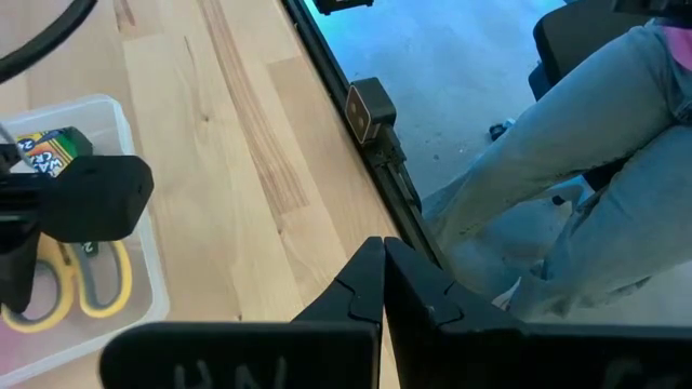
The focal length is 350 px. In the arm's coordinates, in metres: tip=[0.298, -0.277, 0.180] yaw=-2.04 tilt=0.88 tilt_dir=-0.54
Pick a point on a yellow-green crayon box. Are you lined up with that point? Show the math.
Yellow-green crayon box: pixel (54, 146)
Where the gripper would land if lowered straight down: (343, 343)
Error right in the picture ≈ -0.245 m
Error up in the picture ≈ 0.144 m
Picture right, in the arm's axes = (cos(yaw), sin(yaw)) = (cos(-2.04), sin(-2.04)) = (-0.452, -0.892)
Picture up, in the arm's axes = (-sin(yaw), cos(yaw)) = (0.892, -0.452)
Move = error right × picture right + error up × picture up = -0.245 × (-0.452, -0.892) + 0.144 × (0.892, -0.452) = (0.239, 0.153) m
Target = tip + move = (0.298, -0.277) + (0.239, 0.153) = (0.537, -0.124) m
Length of the move = √(0.239² + 0.153²) = 0.284 m
Lined up (within 0.02 m)? 0.284 ≥ 0.02, so no
